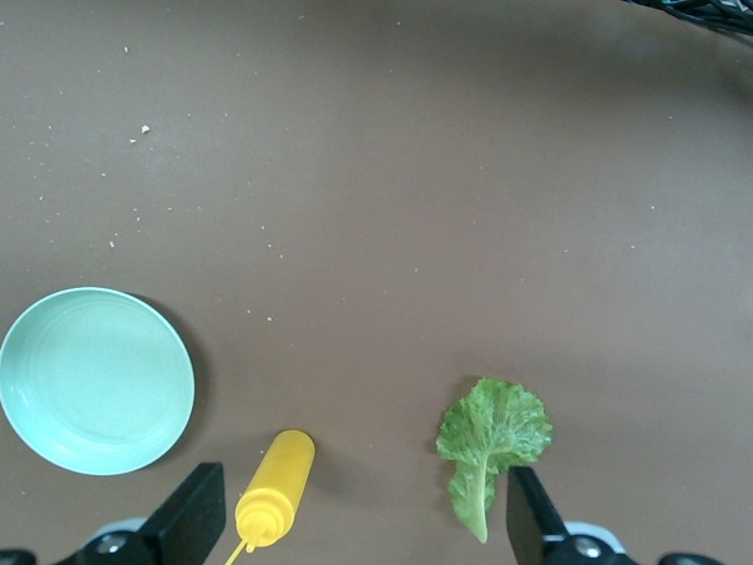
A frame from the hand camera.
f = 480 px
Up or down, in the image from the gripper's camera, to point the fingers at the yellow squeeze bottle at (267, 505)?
For the jaws to point directly at the yellow squeeze bottle at (267, 505), the camera frame direction is down.
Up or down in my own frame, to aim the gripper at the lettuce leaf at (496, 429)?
In gripper coordinates, the vertical direction toward the lettuce leaf at (496, 429) is down.
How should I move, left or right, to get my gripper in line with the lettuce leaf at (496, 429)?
Relative to the end effector, the lettuce leaf at (496, 429) falls on the right.
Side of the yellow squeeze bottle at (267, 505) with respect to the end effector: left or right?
Aligning the TCP with the yellow squeeze bottle at (267, 505) requires a shift to the left.
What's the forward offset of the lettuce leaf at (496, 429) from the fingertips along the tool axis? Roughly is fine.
Along the tool axis, the lettuce leaf at (496, 429) sits beyond the tool tip by 34 cm.
